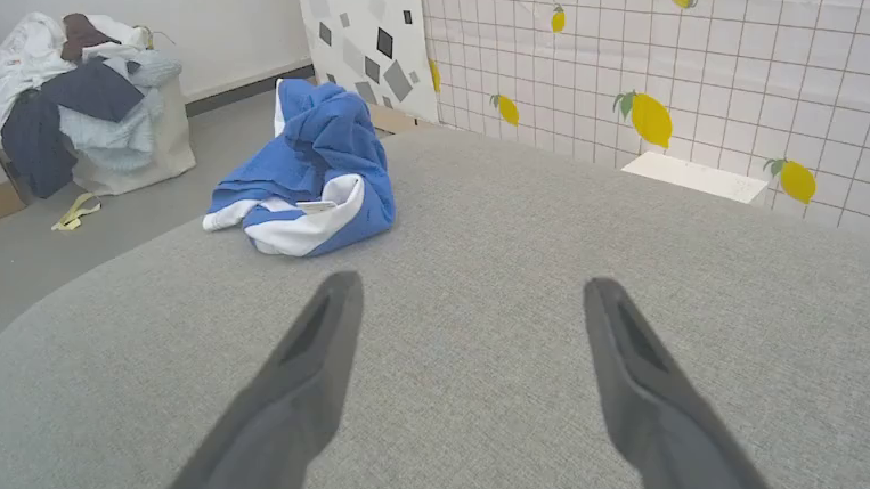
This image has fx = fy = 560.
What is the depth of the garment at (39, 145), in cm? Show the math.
Actual span ≈ 22.2 cm
Edge pixels: (17, 101), (60, 187)
Apparent span = √((60 − 17)² + (187 − 101)²) = 96 px
Depth = focal length × actual span / apparent span = 560 × 22.2 / 96 = 129.5 cm
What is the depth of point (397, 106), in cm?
150.3
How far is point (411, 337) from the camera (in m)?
0.345
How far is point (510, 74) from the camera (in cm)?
118.1
